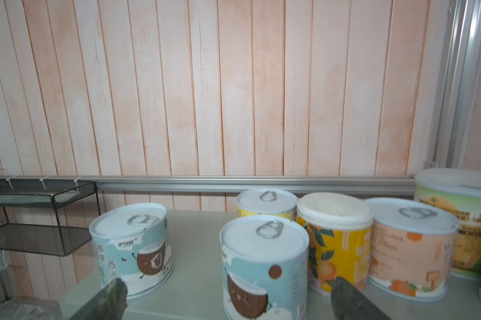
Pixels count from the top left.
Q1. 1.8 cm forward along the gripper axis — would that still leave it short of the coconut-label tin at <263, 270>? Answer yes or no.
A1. yes

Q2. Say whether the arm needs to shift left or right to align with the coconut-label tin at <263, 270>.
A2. right

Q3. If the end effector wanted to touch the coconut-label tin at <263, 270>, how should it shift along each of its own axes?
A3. right 2.7 cm; down 4.2 cm; forward 4.2 cm

